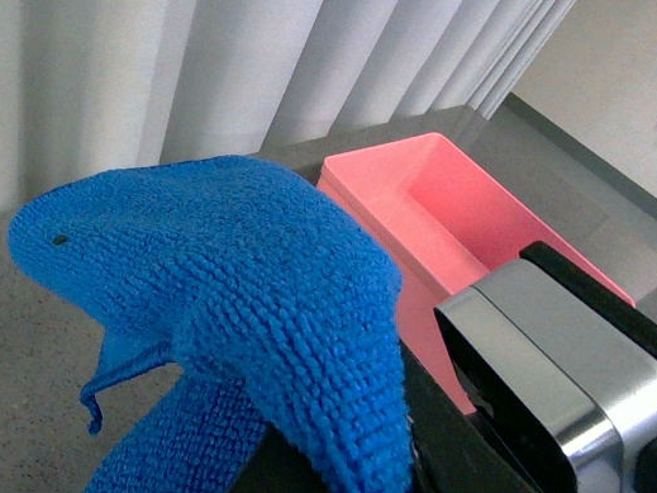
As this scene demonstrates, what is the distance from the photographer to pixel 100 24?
1.355 ft

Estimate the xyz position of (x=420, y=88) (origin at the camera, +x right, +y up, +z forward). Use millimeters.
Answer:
(184, 316, 1010)

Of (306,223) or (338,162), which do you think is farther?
(338,162)

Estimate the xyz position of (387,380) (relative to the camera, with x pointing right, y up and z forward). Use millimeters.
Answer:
(8, -18, 70)

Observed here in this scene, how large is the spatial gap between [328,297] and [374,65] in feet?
2.676

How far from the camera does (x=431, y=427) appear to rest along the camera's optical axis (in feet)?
0.233

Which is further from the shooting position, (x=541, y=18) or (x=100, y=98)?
(x=541, y=18)

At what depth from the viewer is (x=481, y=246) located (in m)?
0.729

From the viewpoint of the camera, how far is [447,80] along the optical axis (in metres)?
1.059

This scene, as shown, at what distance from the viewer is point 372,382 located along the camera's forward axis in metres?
0.068

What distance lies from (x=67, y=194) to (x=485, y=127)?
1.158 meters

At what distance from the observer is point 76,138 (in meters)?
0.504

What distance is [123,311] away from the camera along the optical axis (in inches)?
3.78

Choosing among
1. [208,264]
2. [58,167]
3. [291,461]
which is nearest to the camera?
[291,461]

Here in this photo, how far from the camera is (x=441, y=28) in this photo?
84.8 centimetres

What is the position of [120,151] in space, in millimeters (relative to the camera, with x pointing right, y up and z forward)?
(-218, 100, 516)

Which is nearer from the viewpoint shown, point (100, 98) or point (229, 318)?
point (229, 318)

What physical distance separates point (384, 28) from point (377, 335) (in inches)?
30.73

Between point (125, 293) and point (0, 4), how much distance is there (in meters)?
0.364

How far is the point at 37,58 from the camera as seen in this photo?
16.57 inches

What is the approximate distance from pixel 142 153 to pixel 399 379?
0.535 m

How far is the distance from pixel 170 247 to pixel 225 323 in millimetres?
28

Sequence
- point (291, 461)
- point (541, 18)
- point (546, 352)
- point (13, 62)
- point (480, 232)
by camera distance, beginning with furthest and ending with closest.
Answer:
point (541, 18), point (480, 232), point (13, 62), point (546, 352), point (291, 461)
